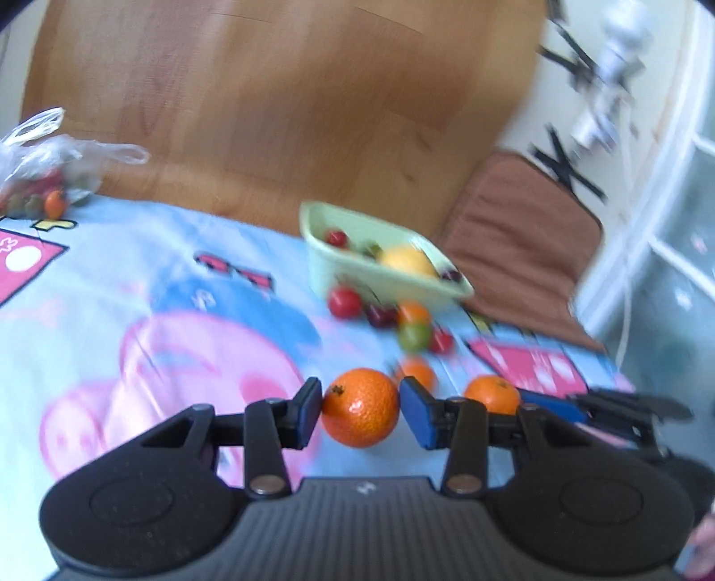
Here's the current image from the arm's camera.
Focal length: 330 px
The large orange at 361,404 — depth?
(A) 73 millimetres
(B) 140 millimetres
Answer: B
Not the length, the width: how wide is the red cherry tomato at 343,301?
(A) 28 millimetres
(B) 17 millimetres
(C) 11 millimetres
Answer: A
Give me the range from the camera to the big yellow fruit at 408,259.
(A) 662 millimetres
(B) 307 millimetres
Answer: B
